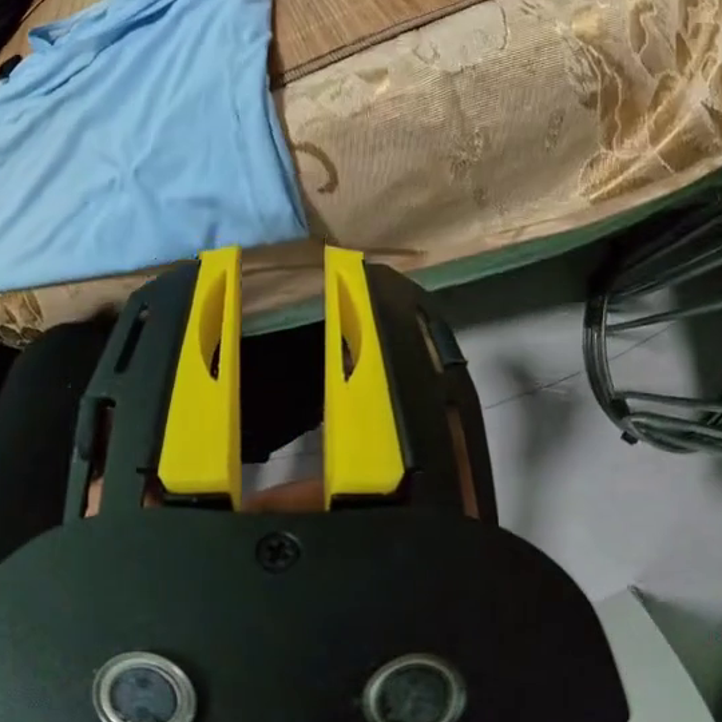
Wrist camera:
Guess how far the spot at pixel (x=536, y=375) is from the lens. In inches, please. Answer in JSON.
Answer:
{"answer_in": 28.2}
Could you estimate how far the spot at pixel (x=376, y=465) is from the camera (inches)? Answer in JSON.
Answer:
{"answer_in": 2.8}
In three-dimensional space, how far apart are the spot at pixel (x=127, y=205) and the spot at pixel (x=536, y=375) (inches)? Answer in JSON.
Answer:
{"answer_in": 29.0}
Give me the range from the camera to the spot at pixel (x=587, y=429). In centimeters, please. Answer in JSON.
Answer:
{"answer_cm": 68.9}
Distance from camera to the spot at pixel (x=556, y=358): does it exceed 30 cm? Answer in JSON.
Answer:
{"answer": true}
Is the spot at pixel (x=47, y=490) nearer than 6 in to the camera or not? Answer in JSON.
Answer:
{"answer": false}
